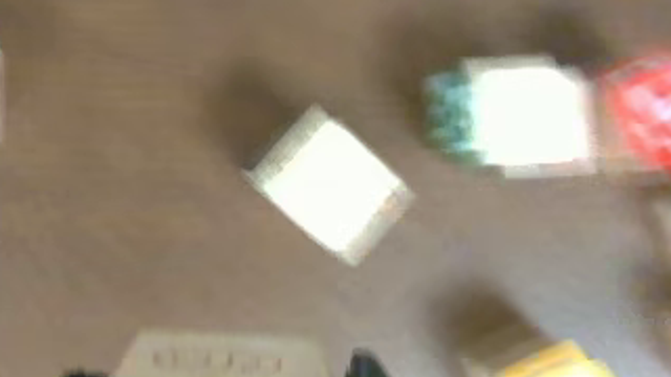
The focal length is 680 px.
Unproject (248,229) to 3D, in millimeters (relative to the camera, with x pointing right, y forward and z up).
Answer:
(-31, 236, -14)

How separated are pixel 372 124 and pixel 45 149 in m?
0.114

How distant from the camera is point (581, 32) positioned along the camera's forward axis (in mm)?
265

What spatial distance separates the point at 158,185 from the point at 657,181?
182 millimetres

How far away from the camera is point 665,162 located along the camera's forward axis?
0.240 m

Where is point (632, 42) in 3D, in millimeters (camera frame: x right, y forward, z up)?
(106, 270, 54)

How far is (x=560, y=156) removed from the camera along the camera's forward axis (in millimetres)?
230

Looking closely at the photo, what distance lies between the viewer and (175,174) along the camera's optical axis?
0.750ft

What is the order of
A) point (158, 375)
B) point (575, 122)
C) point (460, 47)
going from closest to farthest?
1. point (158, 375)
2. point (575, 122)
3. point (460, 47)

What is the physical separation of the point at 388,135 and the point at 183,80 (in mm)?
75

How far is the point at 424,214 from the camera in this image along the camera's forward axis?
252 millimetres

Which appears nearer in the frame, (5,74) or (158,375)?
(158,375)

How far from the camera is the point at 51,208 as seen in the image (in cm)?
21.8

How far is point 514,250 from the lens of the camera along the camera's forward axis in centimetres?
26.1

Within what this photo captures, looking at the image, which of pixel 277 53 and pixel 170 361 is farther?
pixel 277 53

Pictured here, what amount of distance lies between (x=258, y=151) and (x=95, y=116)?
0.057 meters

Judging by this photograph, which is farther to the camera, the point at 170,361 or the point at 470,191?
the point at 470,191

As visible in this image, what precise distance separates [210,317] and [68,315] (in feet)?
0.160

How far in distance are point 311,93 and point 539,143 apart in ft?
0.245

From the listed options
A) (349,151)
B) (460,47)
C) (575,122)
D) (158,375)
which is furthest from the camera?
(460,47)

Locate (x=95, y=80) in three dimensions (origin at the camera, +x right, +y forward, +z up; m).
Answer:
(-0.081, 0.220, 0.037)

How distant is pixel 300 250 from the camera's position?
0.241 m

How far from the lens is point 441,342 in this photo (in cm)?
25.5
